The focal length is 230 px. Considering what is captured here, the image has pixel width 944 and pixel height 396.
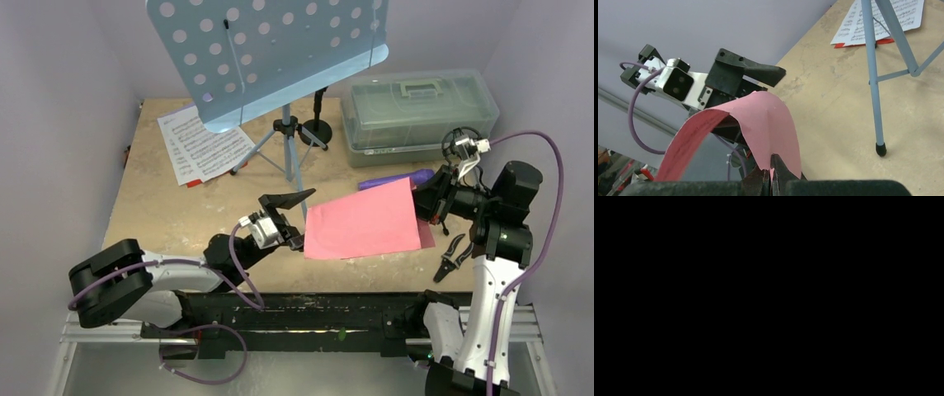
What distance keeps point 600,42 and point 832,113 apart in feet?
2.452

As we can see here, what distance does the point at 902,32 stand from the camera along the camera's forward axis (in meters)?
0.394

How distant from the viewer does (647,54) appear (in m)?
0.482

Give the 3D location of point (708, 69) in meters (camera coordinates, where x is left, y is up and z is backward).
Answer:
(0.241, 0.109, -0.869)

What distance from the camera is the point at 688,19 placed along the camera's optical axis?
77.4 centimetres

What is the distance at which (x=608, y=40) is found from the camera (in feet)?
2.370

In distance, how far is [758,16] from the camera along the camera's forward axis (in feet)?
2.780

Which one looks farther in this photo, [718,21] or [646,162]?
[646,162]

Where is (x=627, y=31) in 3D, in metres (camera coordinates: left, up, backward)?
(0.462, 0.214, -0.729)

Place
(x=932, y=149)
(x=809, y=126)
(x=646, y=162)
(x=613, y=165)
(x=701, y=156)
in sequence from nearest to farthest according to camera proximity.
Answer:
(x=932, y=149) < (x=809, y=126) < (x=701, y=156) < (x=646, y=162) < (x=613, y=165)

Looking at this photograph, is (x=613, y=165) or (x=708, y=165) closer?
(x=708, y=165)

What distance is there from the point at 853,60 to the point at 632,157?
3.630 ft

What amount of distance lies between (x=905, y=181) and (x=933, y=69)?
254 millimetres

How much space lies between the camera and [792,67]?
2.791ft

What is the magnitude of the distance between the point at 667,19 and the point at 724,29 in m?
0.191

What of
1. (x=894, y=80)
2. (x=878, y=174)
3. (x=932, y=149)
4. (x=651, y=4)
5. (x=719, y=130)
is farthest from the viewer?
(x=651, y=4)

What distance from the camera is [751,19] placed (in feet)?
2.778

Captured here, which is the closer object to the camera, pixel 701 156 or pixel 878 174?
pixel 878 174

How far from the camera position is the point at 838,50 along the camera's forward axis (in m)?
0.728

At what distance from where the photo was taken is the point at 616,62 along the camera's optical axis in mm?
756

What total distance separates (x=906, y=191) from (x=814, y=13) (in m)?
0.969

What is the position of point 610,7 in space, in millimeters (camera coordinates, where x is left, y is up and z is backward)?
(485, 274, -688)

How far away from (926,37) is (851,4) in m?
0.351
